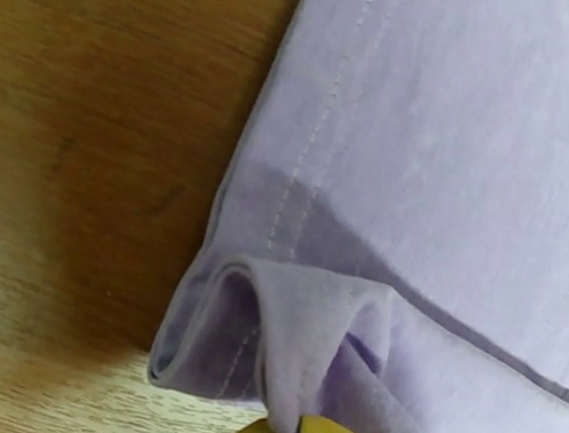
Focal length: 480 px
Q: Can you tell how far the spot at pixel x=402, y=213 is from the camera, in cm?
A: 12.0 cm from the camera.
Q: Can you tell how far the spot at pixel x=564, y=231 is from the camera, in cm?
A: 14.9 cm from the camera.
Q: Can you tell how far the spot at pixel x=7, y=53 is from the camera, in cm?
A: 7.8 cm from the camera.
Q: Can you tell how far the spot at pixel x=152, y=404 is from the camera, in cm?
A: 11.0 cm from the camera.
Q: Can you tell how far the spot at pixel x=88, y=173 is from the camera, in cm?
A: 9.1 cm from the camera.
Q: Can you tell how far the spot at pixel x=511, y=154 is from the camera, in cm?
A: 12.9 cm from the camera.
